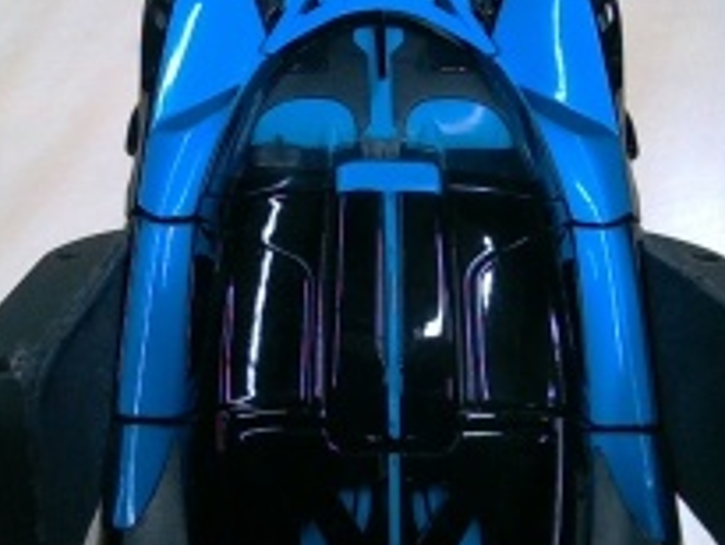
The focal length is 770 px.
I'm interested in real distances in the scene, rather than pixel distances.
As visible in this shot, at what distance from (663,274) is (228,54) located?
5.6 cm

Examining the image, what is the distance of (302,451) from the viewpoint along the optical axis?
72 millimetres

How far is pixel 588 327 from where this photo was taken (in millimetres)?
83

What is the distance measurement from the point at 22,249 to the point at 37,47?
60 mm

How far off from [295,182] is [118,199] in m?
0.105

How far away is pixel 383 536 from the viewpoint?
0.230ft

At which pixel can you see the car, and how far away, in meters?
[390, 214], 0.080 meters

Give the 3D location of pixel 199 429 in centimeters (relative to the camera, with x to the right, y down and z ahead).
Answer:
(-1.6, 1.5, 7.6)

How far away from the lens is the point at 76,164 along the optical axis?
0.591ft

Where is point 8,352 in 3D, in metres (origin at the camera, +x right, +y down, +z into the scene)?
(-0.030, 0.007, 0.063)

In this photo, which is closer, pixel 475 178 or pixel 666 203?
pixel 475 178

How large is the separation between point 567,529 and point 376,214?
0.035 metres

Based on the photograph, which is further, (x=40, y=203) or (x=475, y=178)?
(x=40, y=203)

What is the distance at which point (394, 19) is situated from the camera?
9.4 cm

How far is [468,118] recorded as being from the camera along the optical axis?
90 mm

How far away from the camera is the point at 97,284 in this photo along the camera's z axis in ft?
0.251

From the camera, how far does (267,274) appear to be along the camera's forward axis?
0.080 m

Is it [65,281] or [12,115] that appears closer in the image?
[65,281]
